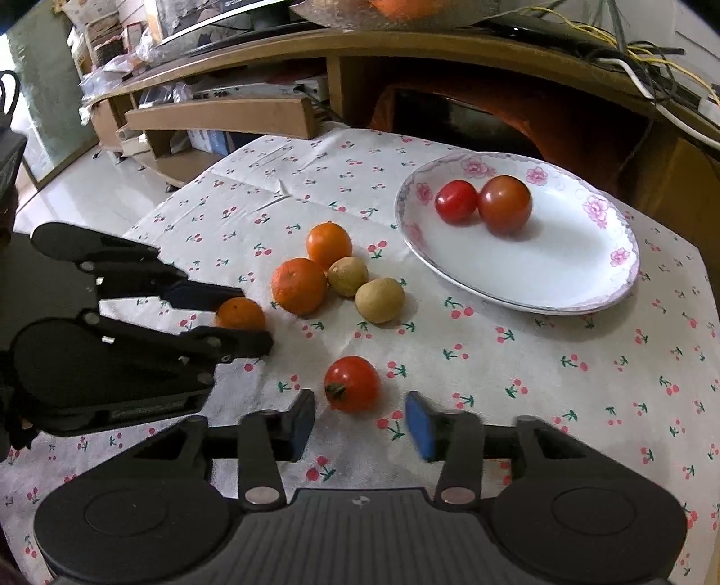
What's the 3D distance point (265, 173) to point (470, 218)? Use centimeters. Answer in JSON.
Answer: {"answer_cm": 23}
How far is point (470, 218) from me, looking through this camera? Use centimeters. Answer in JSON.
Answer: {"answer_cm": 25}
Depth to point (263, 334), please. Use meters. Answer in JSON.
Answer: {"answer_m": 0.19}
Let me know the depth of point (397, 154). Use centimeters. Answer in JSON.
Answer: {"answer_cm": 34}
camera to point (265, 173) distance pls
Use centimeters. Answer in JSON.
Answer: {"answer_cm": 33}
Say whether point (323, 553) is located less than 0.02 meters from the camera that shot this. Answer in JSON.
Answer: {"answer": false}
